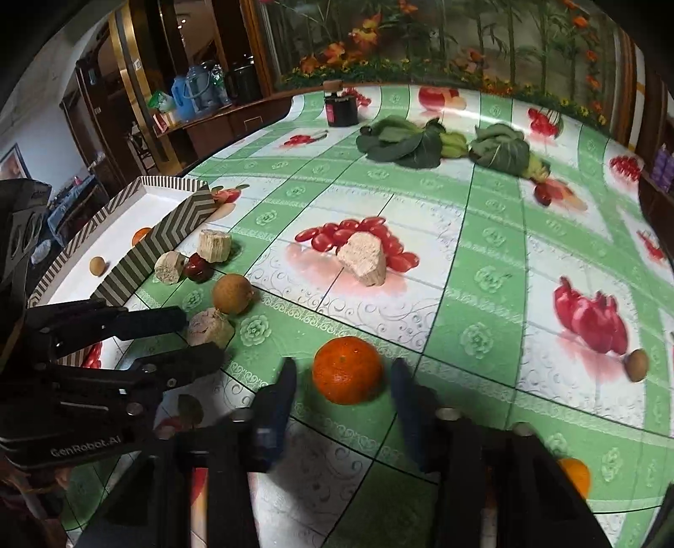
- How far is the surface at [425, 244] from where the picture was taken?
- Estimated at 0.184 m.
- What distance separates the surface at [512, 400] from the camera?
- The camera is 0.110 m from the surface at [512, 400].
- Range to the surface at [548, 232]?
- Somewhere near 0.179 m.
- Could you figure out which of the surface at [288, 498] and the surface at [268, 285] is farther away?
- The surface at [268, 285], by depth.
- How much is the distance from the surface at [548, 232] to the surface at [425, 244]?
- My estimate is 0.134 m.
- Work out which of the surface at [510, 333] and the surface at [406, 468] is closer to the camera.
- Going with the surface at [406, 468].
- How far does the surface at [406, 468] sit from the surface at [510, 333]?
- roughly 0.099 m
